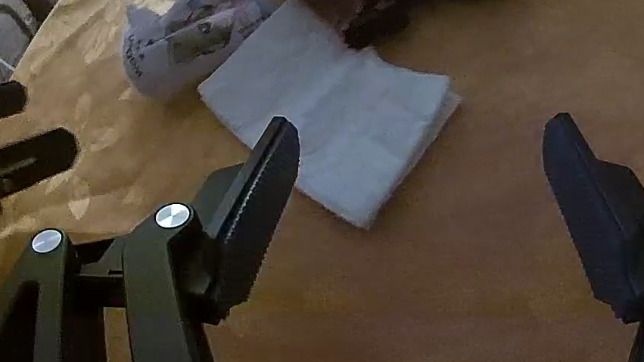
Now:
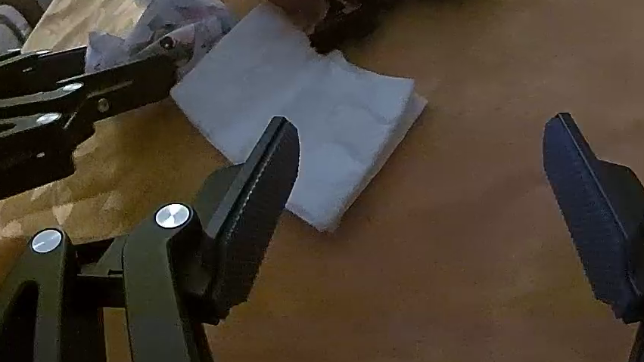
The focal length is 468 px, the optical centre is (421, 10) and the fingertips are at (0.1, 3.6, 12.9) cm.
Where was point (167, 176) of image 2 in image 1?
[195, 167]
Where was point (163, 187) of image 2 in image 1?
[190, 179]
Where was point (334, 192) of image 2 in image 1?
[370, 187]
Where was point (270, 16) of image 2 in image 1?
[300, 11]
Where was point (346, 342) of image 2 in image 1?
[381, 338]
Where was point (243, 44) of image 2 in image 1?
[274, 37]
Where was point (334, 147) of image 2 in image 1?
[369, 143]
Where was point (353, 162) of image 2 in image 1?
[388, 157]
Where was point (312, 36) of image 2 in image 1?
[345, 32]
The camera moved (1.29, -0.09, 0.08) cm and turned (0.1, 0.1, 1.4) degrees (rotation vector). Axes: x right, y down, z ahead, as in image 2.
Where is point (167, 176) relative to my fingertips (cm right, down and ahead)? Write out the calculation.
In image 1: (195, 167)
Lens distortion: too large to triangulate
Depth by eye ≈ 15.8 cm
Right of the camera ≈ -10.1 cm
Down from the camera ≈ 6.6 cm
From the fingertips = (right, down, depth) - fingertips = (-10.1, 6.6, 15.8) - (0.1, 3.6, 12.9) = (-10.2, 3.0, 2.9) cm
Is that point where the fingertips would close? no
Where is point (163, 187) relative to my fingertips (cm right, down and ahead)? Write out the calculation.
In image 1: (190, 179)
Lens distortion: too large to triangulate
Depth by eye ≈ 15.4 cm
Right of the camera ≈ -10.1 cm
Down from the camera ≈ 7.0 cm
From the fingertips = (right, down, depth) - fingertips = (-10.1, 7.0, 15.4) - (0.1, 3.6, 12.9) = (-10.2, 3.4, 2.5) cm
Is that point where the fingertips would close? no
